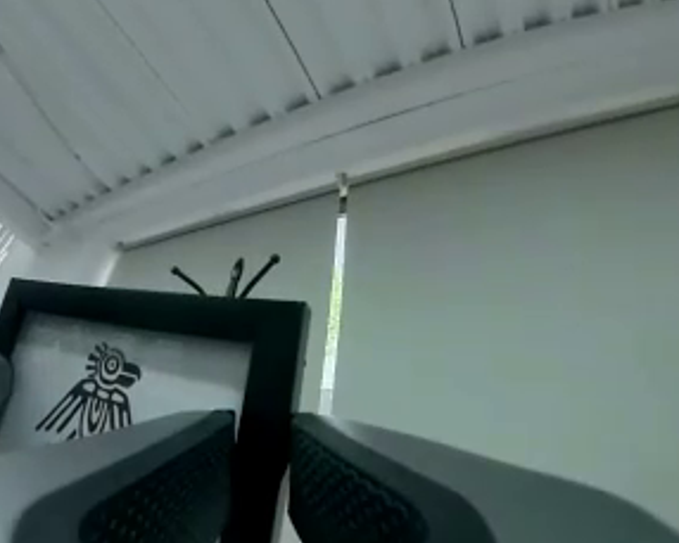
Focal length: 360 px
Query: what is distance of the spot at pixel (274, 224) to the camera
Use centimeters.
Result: 172.5 cm
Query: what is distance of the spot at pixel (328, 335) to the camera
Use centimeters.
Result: 124.9 cm
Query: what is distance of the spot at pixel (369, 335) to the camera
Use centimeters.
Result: 119.2 cm
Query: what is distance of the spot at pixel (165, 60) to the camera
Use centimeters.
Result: 145.2 cm
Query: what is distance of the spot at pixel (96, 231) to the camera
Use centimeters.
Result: 223.5 cm
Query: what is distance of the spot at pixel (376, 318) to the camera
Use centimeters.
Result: 122.2 cm
